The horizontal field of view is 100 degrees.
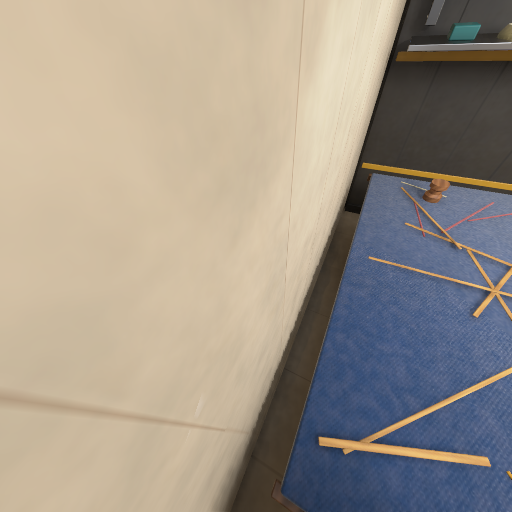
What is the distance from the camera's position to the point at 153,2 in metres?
0.079

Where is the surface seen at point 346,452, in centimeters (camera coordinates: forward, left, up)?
(67.4, -28.5, -62.0)

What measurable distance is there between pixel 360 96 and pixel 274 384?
1.340m

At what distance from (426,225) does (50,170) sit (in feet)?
5.447

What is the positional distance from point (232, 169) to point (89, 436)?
0.181 m

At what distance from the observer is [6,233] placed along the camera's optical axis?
6.3 centimetres

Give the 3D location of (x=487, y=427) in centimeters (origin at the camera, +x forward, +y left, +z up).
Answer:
(69.4, -75.2, -55.7)

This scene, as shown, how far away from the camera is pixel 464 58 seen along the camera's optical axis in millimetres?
1398

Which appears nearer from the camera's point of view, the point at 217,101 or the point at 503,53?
the point at 217,101

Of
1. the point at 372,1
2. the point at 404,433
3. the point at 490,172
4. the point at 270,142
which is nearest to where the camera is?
the point at 270,142

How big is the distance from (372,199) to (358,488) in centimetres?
147.9

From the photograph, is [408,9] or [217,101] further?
[408,9]

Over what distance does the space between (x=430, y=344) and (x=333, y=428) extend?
0.520m

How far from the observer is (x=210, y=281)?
0.181m

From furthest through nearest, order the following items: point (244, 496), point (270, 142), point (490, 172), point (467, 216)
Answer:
point (490, 172)
point (467, 216)
point (244, 496)
point (270, 142)

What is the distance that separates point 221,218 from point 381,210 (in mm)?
1541

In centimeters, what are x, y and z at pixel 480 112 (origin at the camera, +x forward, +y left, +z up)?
(153.8, -161.6, 103.3)

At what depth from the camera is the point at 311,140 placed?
0.334 m

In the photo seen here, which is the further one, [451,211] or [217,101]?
[451,211]

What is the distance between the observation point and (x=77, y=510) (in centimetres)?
12.2

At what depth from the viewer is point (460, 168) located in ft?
5.942

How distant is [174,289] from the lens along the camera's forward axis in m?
0.141

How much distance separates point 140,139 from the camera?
90 mm
